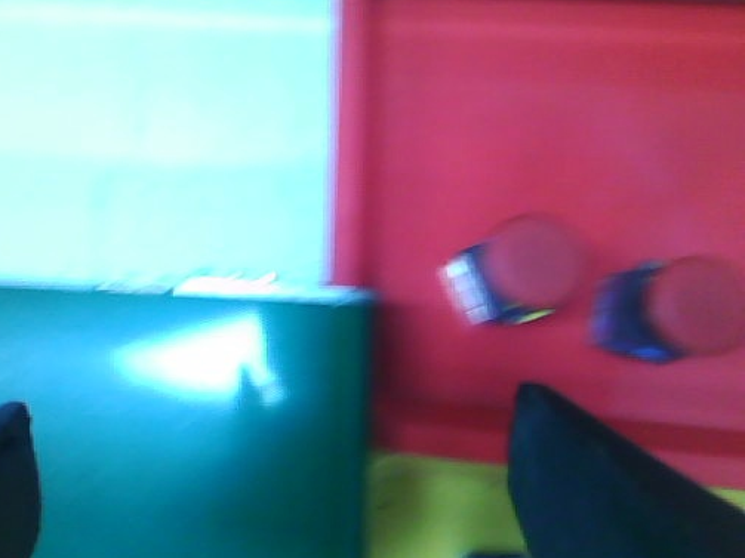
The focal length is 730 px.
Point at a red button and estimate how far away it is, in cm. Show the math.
Location: (696, 293)
Endpoints: (695, 256), (695, 353)
Size in the image = 353 - 256 = 97 px
Physical size ~ 3.6 cm
Distance = focal length * physical size / size in the image = 730 * 3.6 / 97 = 27.1 cm
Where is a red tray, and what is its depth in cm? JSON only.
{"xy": [569, 86], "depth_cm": 37.0}
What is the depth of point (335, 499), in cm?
28.2
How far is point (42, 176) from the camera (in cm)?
38.1
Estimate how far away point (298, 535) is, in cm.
28.0
